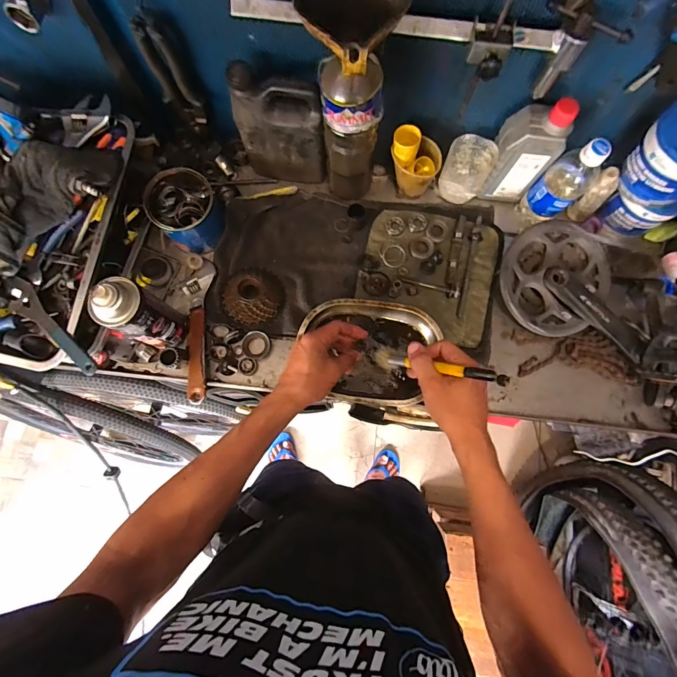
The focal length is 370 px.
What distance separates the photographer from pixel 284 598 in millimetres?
270

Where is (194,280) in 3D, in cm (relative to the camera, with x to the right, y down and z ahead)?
(-23.6, -9.5, 60.7)

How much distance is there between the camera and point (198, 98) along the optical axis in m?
0.56

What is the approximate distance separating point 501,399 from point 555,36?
0.46 m

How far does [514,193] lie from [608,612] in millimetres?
1191

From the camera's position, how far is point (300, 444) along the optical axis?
1.38 metres

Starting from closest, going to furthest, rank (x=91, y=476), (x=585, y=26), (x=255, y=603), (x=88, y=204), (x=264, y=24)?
1. (x=255, y=603)
2. (x=585, y=26)
3. (x=264, y=24)
4. (x=88, y=204)
5. (x=91, y=476)

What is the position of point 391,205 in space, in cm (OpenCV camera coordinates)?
(9.0, -22.6, 63.1)

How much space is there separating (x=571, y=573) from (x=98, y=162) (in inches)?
65.84

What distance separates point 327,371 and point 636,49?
0.53 meters

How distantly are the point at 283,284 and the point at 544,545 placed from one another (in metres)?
1.25

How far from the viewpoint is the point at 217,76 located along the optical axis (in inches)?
20.64

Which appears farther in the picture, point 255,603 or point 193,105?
point 193,105

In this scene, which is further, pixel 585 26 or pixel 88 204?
pixel 88 204

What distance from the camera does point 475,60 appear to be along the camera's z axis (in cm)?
41.7

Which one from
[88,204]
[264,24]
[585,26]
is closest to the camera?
[585,26]

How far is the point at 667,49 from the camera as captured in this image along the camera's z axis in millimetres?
424

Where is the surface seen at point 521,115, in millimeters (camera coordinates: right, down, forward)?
(253, -309, 513)

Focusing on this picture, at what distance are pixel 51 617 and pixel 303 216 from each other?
579 millimetres

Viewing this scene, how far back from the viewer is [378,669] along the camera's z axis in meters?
0.22

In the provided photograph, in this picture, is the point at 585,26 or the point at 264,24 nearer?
the point at 585,26

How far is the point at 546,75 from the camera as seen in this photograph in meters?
0.46

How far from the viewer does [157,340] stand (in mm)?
532
